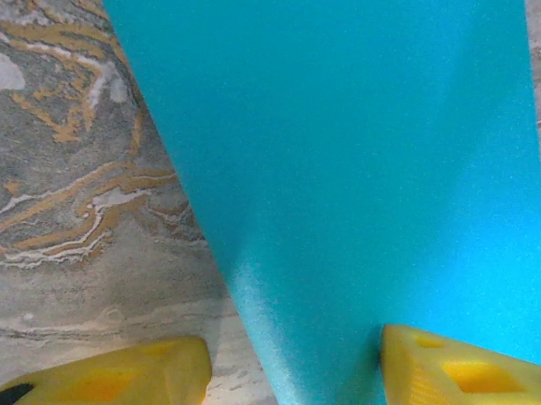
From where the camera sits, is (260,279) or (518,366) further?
(260,279)

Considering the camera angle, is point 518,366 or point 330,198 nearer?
point 518,366

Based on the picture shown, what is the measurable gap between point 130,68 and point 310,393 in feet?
0.290

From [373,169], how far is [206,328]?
0.056 m

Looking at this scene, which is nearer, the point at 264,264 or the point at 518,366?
the point at 518,366

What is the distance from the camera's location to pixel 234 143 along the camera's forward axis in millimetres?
79

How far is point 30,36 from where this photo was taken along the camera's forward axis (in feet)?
0.225

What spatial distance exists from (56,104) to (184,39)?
2.8cm

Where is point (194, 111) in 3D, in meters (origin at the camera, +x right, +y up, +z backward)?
(-0.015, 0.019, -0.076)

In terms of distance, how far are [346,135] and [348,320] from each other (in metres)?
0.047

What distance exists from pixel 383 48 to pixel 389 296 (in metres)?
0.061

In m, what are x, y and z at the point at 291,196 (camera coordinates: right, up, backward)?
(0.005, 0.001, -0.084)

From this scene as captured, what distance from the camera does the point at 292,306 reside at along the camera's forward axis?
89 millimetres

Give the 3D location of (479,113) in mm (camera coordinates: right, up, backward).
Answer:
(53, 23, -91)

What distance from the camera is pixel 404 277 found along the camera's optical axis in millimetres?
96

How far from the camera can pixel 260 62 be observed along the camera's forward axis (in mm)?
76

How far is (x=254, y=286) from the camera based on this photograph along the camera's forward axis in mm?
86

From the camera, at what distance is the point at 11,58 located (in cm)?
6.9

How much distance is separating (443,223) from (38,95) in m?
0.097

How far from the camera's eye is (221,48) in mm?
74

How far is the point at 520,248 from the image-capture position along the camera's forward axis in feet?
0.341
